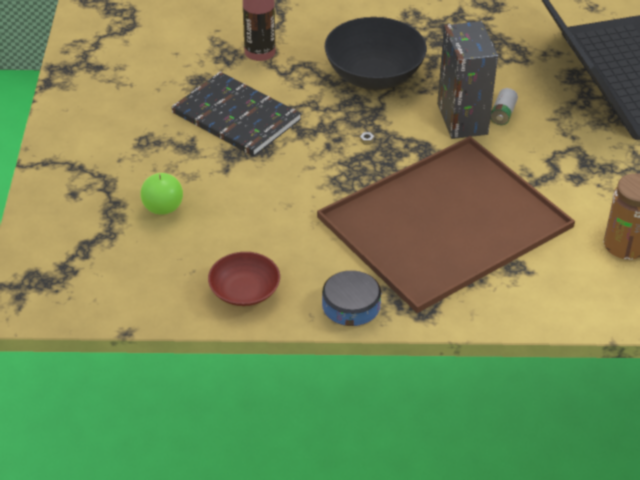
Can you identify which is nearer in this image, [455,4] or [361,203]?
[361,203]

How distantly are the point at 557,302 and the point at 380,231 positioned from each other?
292 mm

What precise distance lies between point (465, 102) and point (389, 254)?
313mm

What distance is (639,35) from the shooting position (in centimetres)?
240.0

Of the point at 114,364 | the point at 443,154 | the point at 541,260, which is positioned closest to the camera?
the point at 541,260

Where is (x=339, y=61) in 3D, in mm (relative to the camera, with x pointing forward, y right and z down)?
(2328, 34, -311)

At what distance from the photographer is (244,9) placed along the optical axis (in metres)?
2.299

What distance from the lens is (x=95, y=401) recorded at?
9.486 feet

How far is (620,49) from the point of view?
2.369 metres

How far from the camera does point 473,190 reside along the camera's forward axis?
2.116 m

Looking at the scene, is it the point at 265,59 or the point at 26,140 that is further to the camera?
the point at 265,59

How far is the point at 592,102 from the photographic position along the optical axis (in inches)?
89.85

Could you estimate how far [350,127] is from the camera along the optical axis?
7.317 ft

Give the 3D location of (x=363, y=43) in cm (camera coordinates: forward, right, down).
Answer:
(236.2, 7.7, -34.7)

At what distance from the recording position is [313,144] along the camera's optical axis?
2.198 metres

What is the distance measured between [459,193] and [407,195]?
83mm

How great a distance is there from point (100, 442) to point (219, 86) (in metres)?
0.915

